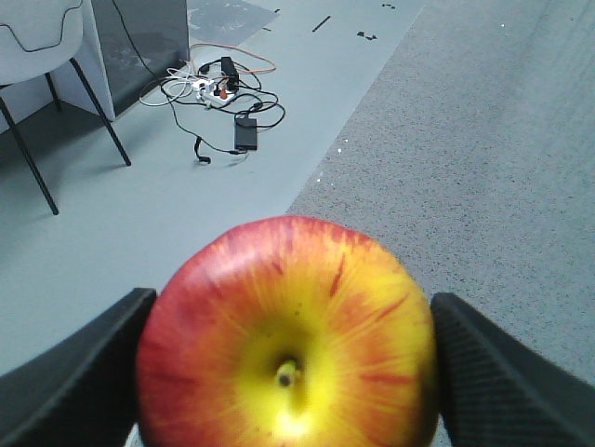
> At what distance from the camera does the speckled grey counter at (483, 141) appear (cm)? Round it. Don't use digits.
Eighty-five centimetres.
> Going by depth from the camera, is point (152, 277) the nearer one relative to the apple at (289, 335)?
No.
> How far away does point (510, 19) sit from the point where this was shot (cm)? Round it. Don't use digits.
One hundred twenty-four centimetres.
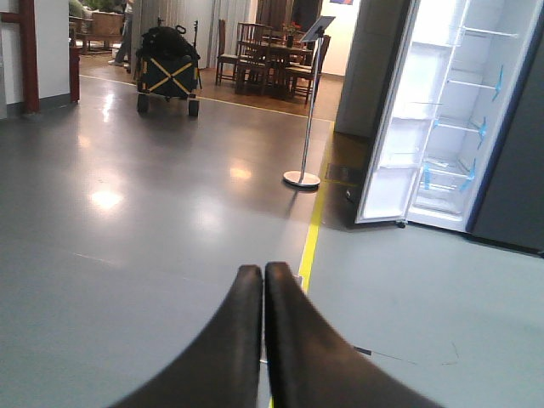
> At what distance from the camera does the grey floor at (127, 256) appear (cm)? Round it. Don't use digits.
One hundred eighty-three centimetres.
> Going by depth from the camera, is point (321, 284) the nearer one relative to point (240, 223)?
Yes.
> How far away does point (278, 322) sit from the point where this was shot (cm)? Round it. Don't use digits.
Nine centimetres.
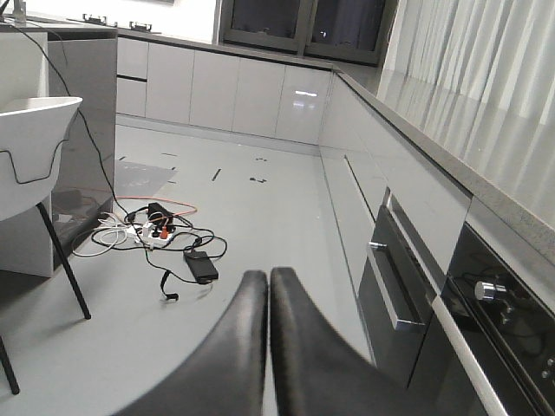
> At what distance from the camera does point (133, 312) appear (cm)? Round it. Don't use digits.
One hundred fifty-seven centimetres.
> Going by depth from the camera, is point (80, 158) the nearer one relative to the floor at (260, 217)?
Yes.
> How far away does point (473, 277) sit from the point where this was shot (cm)? Round it. Don't use digits.
Seventy-nine centimetres.
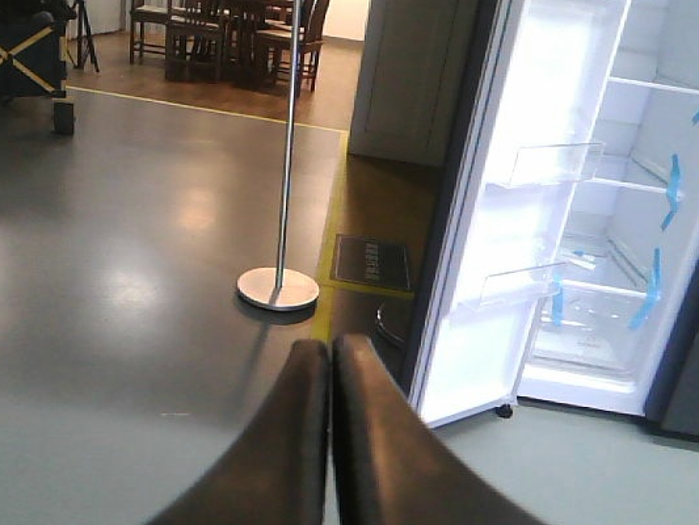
> At what distance from the camera does point (156, 150) appear (cm)? Round it. Don't use digits.
Three hundred forty-one centimetres.
> Going by depth from the camera, is the door at (540, 167) the nearer one relative to the cart at (3, 41)?
Yes.
> How far away does point (160, 173) sit from the point where this was shot (cm)? Round it. Don't use digits.
Three hundred eight centimetres.
